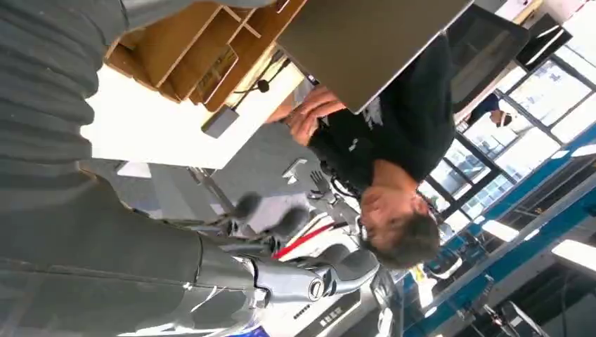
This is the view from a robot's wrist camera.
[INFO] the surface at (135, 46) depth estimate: 31.6 cm
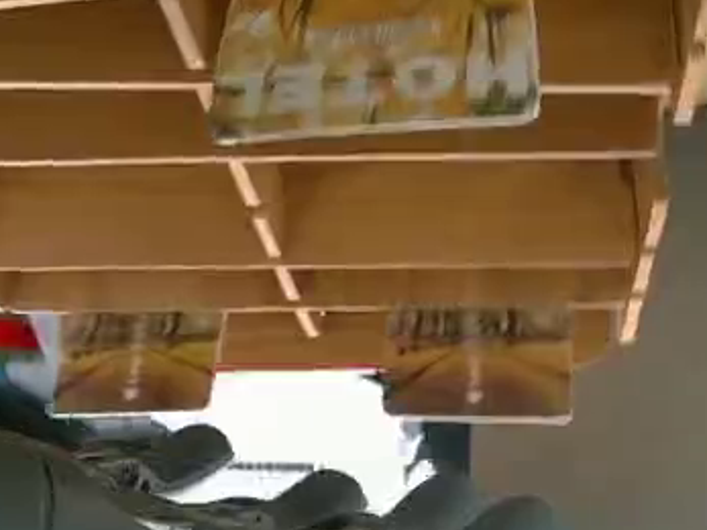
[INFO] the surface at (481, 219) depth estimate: 25.4 cm
